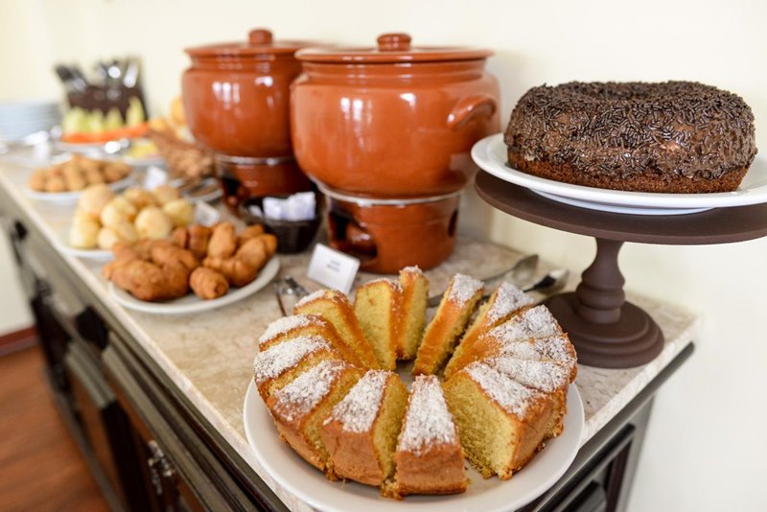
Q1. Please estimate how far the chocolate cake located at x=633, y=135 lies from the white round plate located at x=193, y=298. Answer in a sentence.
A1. The white round plate located at x=193, y=298 lies at a distance from the chocolate cake located at x=633, y=135 of about 60.5 cm.

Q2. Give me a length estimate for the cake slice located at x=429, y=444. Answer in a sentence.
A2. The true length of the cake slice located at x=429, y=444, not its pixel size, is 10.1 cm.

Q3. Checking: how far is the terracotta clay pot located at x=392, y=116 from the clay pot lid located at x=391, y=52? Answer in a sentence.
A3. Going straight from the terracotta clay pot located at x=392, y=116 to the clay pot lid located at x=391, y=52 covers 8.2 cm.

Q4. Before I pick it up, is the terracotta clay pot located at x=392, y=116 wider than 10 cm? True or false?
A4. true

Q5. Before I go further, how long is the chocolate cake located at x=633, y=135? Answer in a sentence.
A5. The true length of the chocolate cake located at x=633, y=135, not its pixel size, is 24.6 cm.

